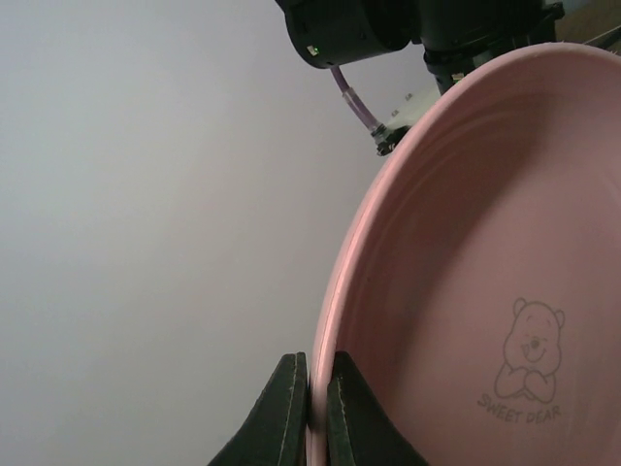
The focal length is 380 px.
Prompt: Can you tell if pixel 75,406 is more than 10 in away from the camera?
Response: Yep

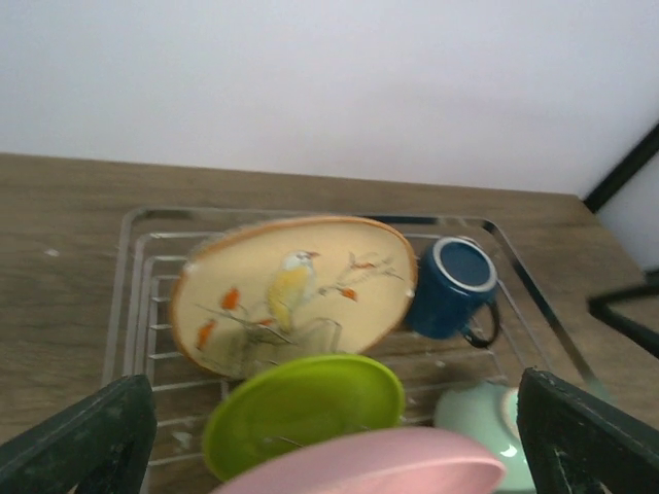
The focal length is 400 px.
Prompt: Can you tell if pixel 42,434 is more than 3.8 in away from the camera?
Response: Nope

